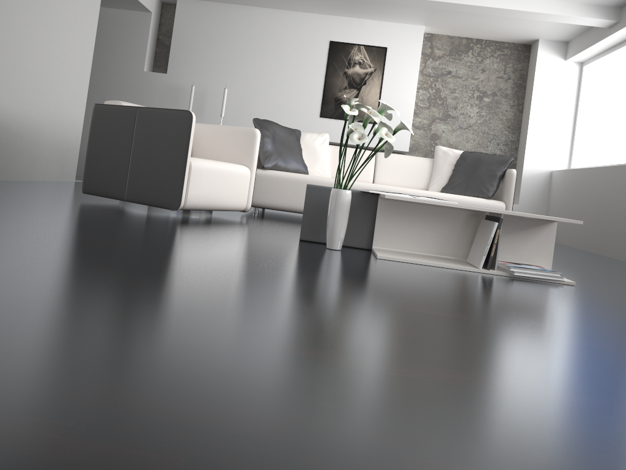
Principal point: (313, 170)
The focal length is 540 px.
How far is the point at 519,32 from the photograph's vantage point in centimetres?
664

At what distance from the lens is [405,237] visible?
2914 millimetres

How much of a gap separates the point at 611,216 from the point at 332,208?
363cm

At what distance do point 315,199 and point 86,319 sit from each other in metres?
1.96

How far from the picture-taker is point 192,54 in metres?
7.08

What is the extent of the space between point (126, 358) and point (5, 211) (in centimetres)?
201

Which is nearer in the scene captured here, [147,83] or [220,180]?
[220,180]

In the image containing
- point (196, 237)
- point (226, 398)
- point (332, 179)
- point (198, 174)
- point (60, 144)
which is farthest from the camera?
point (60, 144)

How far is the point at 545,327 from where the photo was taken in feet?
5.16

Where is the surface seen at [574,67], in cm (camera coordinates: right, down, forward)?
(329, -129, 678)

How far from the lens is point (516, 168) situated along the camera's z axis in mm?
7053

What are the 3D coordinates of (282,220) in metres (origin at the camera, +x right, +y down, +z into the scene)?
(-0.24, 0.39, 4.19)

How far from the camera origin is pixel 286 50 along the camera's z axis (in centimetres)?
700

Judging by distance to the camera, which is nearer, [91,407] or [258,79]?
[91,407]

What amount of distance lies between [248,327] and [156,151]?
2.36m

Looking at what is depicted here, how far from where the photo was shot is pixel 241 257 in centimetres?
211

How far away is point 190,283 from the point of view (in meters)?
1.53

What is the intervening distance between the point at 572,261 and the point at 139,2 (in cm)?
564

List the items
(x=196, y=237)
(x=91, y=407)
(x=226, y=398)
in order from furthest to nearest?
1. (x=196, y=237)
2. (x=226, y=398)
3. (x=91, y=407)

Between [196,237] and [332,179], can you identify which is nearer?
[196,237]

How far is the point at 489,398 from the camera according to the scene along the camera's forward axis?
93cm

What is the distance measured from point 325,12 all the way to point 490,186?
3458 millimetres

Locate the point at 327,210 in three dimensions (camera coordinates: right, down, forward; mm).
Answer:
(79, 223, 2966)
